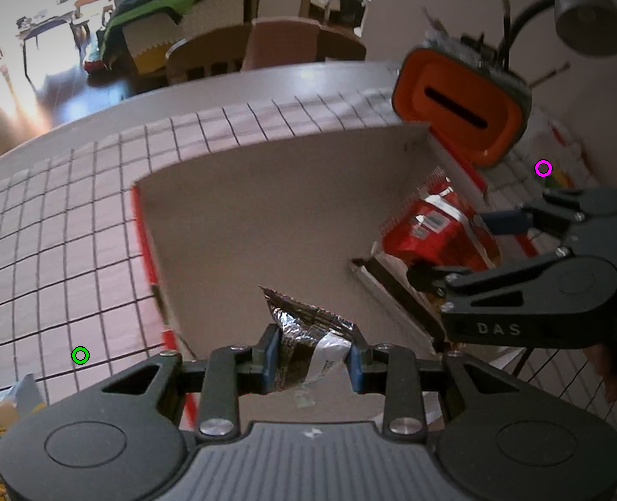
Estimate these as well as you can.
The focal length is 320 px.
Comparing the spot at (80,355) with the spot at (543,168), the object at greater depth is the spot at (543,168).
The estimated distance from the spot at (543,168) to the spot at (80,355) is 70.7 centimeters.
